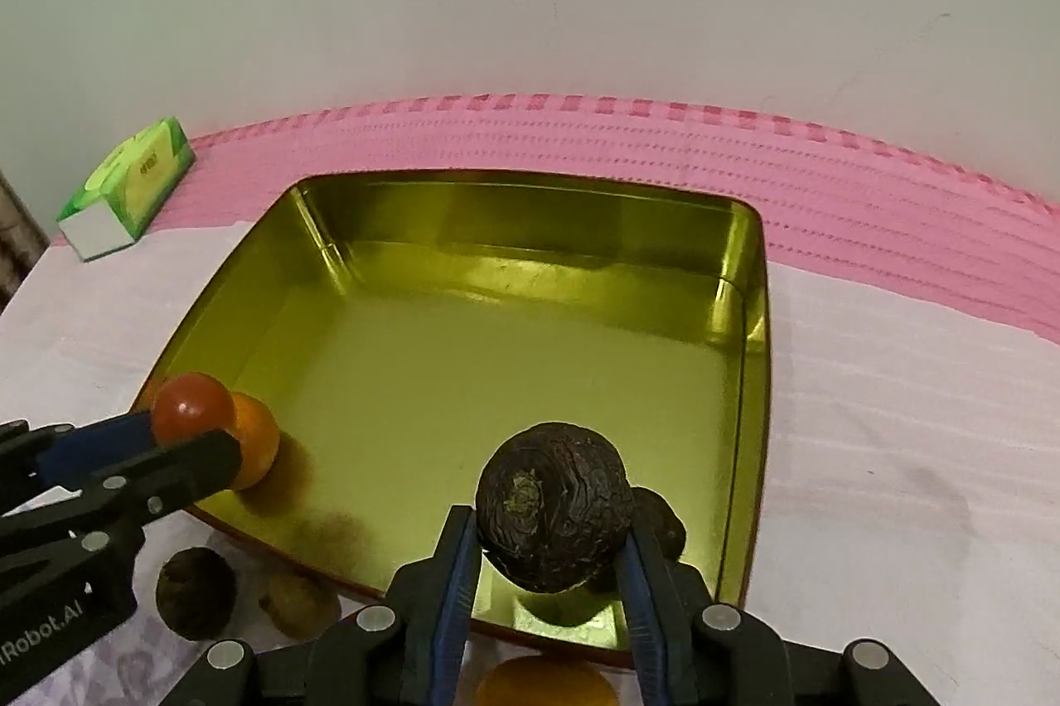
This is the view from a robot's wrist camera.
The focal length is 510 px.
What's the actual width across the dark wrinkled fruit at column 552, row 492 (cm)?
Approximately 3.4 cm.
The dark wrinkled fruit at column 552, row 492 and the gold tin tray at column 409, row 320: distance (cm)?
They're about 15.6 cm apart.
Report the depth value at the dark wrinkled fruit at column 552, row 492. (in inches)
Roughly 4.1 in.
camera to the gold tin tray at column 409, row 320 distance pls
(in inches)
It's about 9.3 in away.
